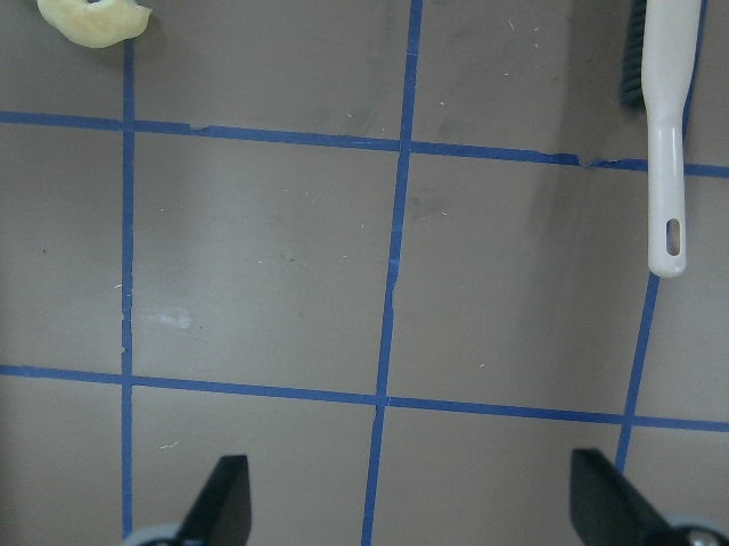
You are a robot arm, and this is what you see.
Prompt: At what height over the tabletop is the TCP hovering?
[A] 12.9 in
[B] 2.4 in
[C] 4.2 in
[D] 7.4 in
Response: [A] 12.9 in

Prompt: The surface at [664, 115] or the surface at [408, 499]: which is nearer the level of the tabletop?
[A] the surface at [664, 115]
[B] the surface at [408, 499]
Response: [B] the surface at [408, 499]

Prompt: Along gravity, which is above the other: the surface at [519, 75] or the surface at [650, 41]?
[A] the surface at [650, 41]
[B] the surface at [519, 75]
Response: [A] the surface at [650, 41]

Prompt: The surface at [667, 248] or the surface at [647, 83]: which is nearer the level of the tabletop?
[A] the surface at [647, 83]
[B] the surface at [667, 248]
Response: [A] the surface at [647, 83]

